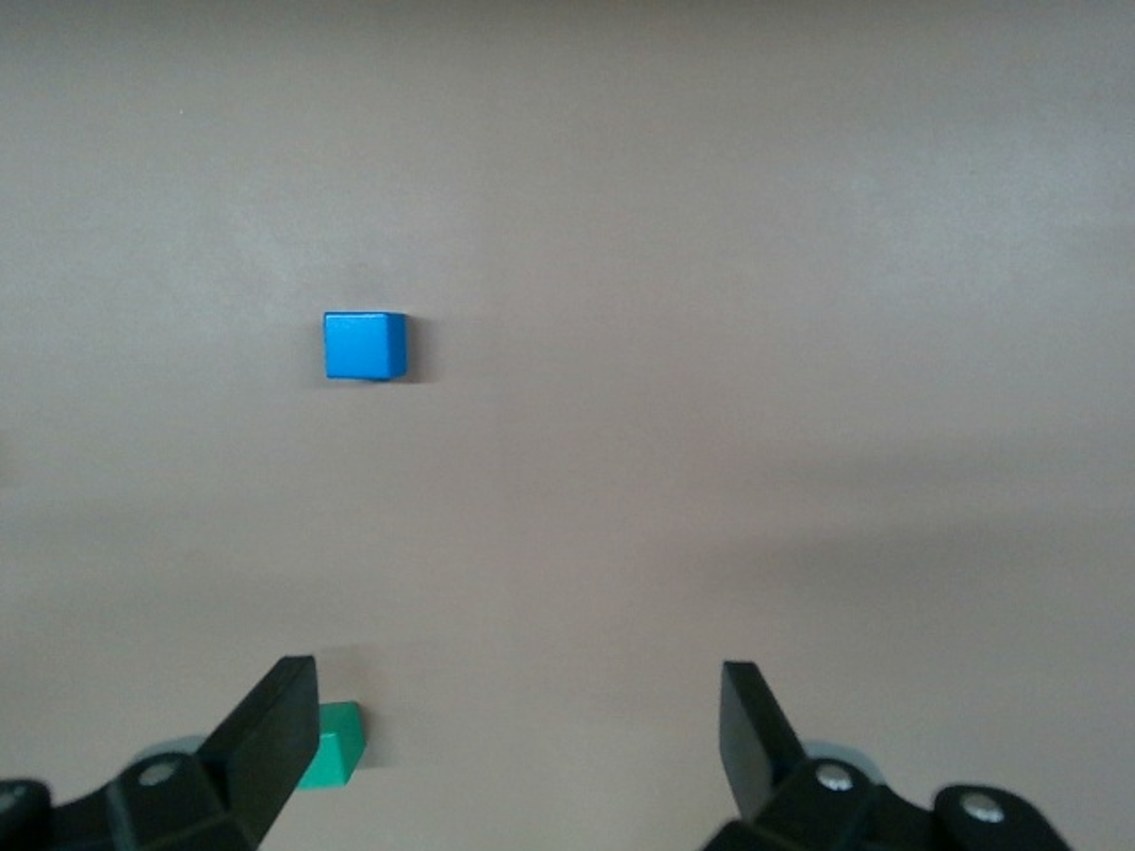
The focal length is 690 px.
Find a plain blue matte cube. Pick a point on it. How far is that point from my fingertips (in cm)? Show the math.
Where the fingertips would meet: pixel (526, 678), depth ≈ 16.4 cm
Plain blue matte cube: pixel (364, 344), depth ≈ 51.2 cm
Ahead = object depth − fingertip depth = 51.2 − 16.4 = 34.8 cm
Right of the fingertips ≈ -14.4 cm
Down from the fingertips ≈ -12.2 cm
Distance = √(ahead² + right² + down²) = √(34.8² + (-14.4)² + (-12.2)²) = 39.6 cm
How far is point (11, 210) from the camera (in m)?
0.55
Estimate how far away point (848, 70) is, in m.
0.52
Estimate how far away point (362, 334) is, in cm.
51.1
